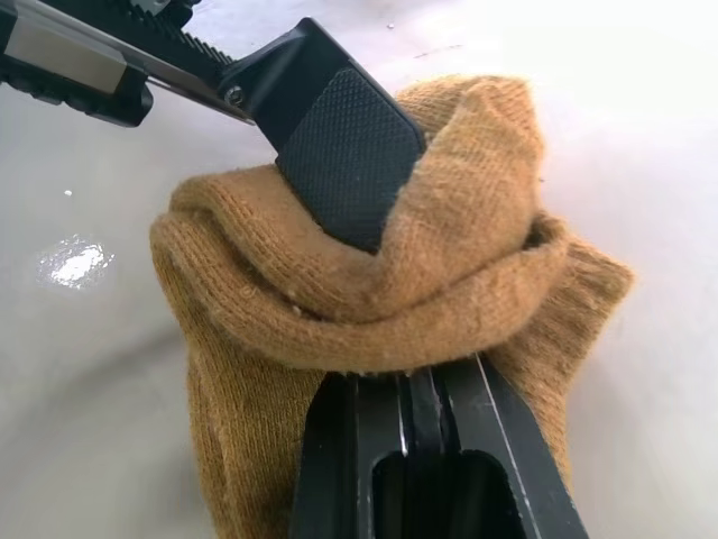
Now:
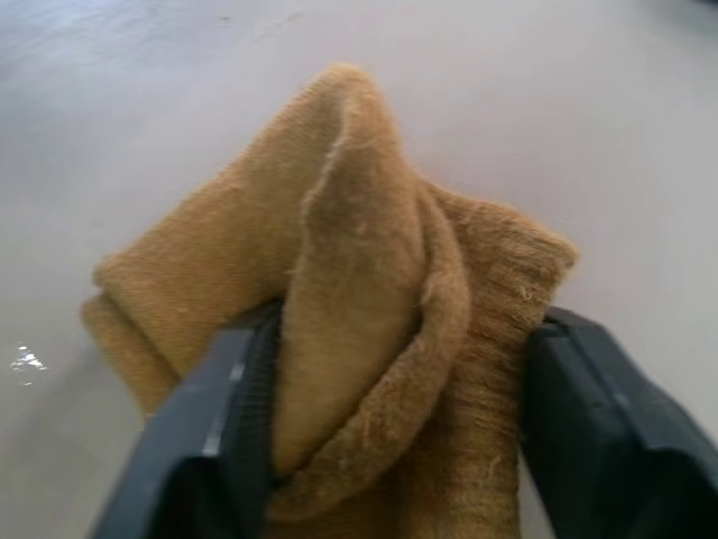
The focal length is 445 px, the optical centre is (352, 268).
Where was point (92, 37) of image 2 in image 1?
[259, 42]
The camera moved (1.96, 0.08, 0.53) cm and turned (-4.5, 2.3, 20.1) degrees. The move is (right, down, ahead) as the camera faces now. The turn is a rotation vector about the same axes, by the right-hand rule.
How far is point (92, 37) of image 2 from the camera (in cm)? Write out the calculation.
Same point in image 1: (259, 42)
Lens distortion: small
With the camera's turn undone = (259, 42) rotated by (4.5, -2.3, -20.1) degrees = (154, 46)
Disparity in x = 154 − 92 = 62 px
Pixels from centre = 154 − 352 = -198 px
Depth = (focal length × move right − pixels from centre × move ahead) ÷ disparity = (445 × 1.96 − (-198) × 0.53) ÷ 62 = (872.2 − (-104.94)) ÷ 62 = 977.14 ÷ 62 = 15.8 cm
